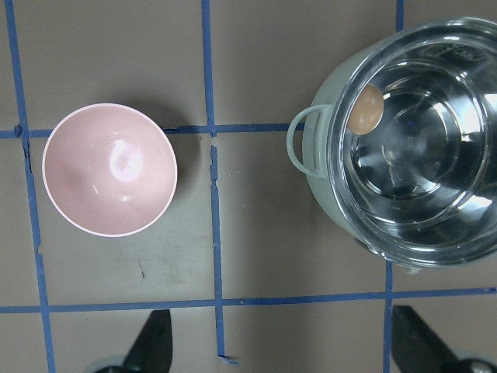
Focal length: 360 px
Tell me whether the tan egg is above or below the gripper axis in the wrist view, and how far. In cm, please. Use a full sentence.
=> The gripper's vertical error to the tan egg, expressed in its own frame, is 11.2 cm up.
Tell me whether the pink bowl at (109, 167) is above or below the gripper axis in the wrist view, and how far. In cm, please. Use a full sentence.
=> The gripper's vertical error to the pink bowl, expressed in its own frame, is 4.9 cm up.
Tell me whether the pot at (409, 186) is above or below the gripper axis in the wrist view, and how far. In cm, please. Use a full sentence.
=> The gripper's vertical error to the pot at (409, 186), expressed in its own frame, is 2.7 cm up.
I'd like the distance from the camera to the pink bowl. In cm, please. Use a full sentence.
=> Relative to the camera, the pink bowl sits at a depth of 46.0 cm.
how far ahead along the gripper direction is the tan egg
In cm, please. Use a full sentence.
=> In the pointing direction, the distance still to close between the jaws and the tan egg is 25.0 cm.
Should the end effector go left or right so it's aligned with the pot at (409, 186)? Use a full sentence.
=> In this image, the pot at (409, 186) sits on the gripper's right.
How far must I push the gripper forward so the fingertips line up with the pot at (409, 186) in cm? Use a full sentence.
=> In the gripper's forward direction, the gap from the tips to the pot at (409, 186) measures 29.2 cm.
